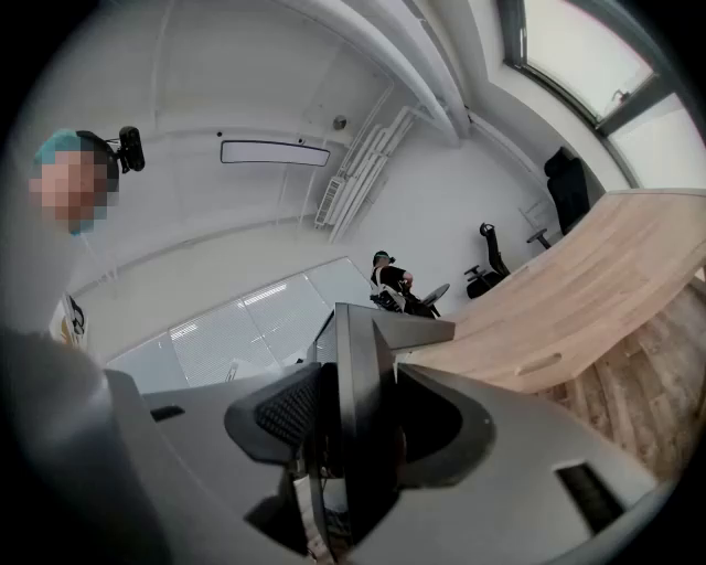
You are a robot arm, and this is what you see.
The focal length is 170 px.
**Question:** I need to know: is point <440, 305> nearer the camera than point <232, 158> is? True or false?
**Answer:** False

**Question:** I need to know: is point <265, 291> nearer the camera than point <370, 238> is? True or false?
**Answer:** True

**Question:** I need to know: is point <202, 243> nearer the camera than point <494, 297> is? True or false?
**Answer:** False

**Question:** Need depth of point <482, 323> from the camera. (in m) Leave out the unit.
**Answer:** 0.66

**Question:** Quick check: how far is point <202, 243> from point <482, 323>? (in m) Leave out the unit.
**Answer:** 3.53

